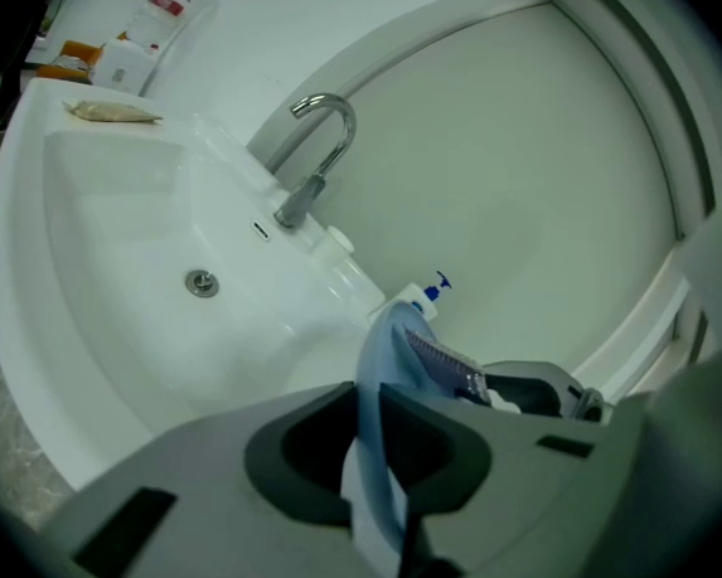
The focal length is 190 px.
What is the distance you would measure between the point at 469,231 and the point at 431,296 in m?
0.296

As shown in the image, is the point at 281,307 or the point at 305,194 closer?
the point at 305,194

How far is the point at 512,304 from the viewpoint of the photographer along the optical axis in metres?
0.567

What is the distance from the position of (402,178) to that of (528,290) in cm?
58.0

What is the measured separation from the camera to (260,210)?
354 millimetres

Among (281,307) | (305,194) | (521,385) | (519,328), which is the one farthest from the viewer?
(519,328)

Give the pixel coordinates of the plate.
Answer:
(381, 383)

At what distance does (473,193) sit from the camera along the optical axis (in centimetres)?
49.0

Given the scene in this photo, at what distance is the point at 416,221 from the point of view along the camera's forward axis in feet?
1.776

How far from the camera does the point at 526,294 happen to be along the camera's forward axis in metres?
0.549

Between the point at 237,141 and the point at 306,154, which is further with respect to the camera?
the point at 306,154

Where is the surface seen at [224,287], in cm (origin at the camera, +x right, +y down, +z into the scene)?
(-27.3, -0.3, 33.7)

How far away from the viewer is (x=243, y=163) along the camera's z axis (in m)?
0.386

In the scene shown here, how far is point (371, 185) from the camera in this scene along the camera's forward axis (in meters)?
0.529

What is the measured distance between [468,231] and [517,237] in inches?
7.11

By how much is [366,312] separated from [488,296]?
44.0 centimetres

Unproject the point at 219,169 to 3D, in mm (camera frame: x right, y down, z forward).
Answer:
(-318, -269, 330)

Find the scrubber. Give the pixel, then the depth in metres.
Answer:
(451, 367), 0.150 metres

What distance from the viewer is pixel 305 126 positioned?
478mm
